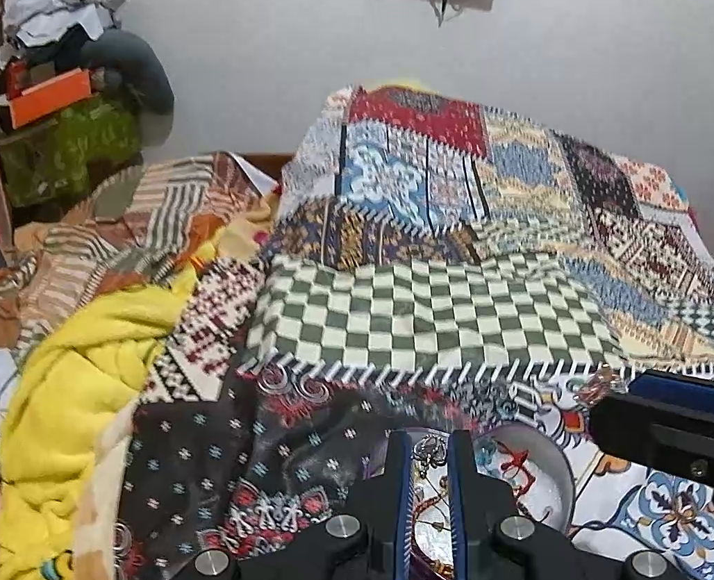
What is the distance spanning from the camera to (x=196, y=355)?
271 millimetres

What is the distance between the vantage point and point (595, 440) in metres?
0.103

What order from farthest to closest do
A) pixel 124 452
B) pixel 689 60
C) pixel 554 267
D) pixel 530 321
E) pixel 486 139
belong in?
pixel 689 60 > pixel 486 139 > pixel 554 267 > pixel 530 321 > pixel 124 452

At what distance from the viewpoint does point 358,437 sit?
0.735 ft

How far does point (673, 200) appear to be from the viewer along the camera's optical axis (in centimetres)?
65.5

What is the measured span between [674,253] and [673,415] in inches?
25.66

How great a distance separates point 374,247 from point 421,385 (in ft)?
0.856

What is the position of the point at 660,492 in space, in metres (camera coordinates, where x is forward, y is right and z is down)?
(0.188, 0.180, 0.121)

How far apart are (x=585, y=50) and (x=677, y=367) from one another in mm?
1367

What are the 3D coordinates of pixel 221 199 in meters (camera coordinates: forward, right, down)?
(0.879, -0.295, -0.197)

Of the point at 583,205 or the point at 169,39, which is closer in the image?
the point at 583,205

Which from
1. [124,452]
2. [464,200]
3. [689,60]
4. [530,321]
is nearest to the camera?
[124,452]

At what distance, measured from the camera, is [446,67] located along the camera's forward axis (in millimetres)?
1281

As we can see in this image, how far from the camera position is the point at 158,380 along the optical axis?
0.257 m

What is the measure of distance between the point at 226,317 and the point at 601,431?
267mm

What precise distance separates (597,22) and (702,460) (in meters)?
1.556

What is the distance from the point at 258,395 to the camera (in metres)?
0.231

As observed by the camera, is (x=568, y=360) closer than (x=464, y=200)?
Yes

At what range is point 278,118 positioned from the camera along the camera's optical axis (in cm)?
144.9

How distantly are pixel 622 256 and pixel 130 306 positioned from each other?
631 millimetres

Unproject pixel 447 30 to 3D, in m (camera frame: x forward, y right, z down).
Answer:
(1.198, 0.254, -0.862)

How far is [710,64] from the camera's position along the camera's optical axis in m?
1.017

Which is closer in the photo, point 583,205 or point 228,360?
point 228,360
